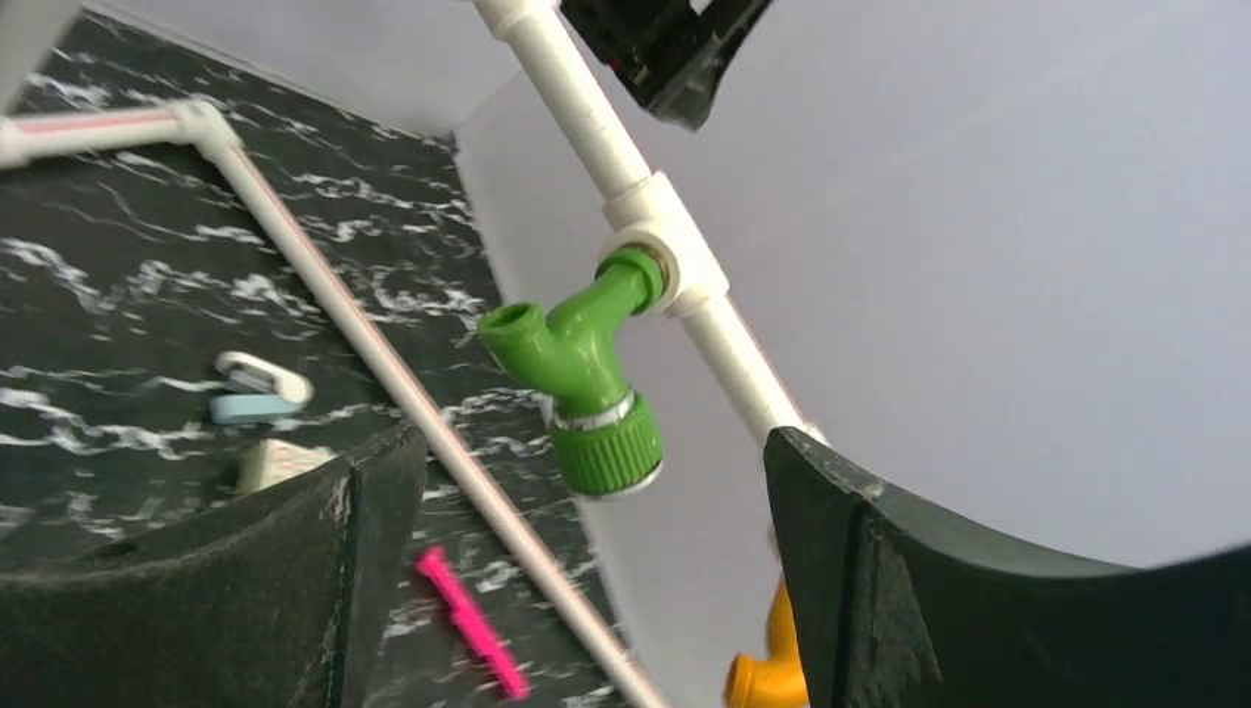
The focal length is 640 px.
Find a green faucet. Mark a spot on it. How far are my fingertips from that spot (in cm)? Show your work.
Where the fingertips would meet: pixel (592, 436), depth ≈ 14.9 cm
Green faucet: pixel (553, 350), depth ≈ 19.6 cm
Ahead = object depth − fingertip depth = 19.6 − 14.9 = 4.7 cm
Right of the fingertips ≈ -1.4 cm
Down from the fingertips ≈ -2.1 cm
Straight-line distance = √(ahead² + right² + down²) = √(4.7² + (-1.4)² + (-2.1)²) = 5.3 cm
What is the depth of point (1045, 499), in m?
0.589
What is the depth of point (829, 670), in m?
0.104
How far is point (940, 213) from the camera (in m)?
0.626
